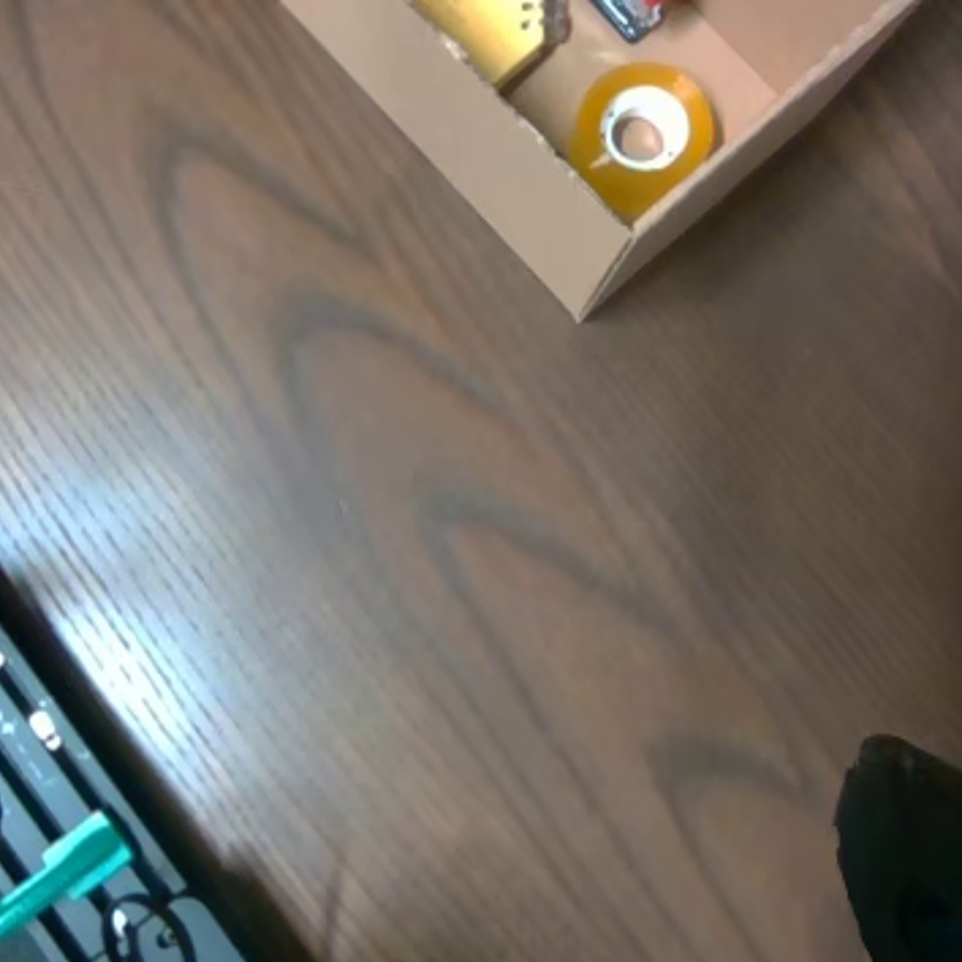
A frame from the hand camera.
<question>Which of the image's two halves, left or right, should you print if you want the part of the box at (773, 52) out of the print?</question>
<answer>left</answer>
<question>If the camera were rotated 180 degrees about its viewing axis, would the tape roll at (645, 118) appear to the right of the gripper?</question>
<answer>no</answer>
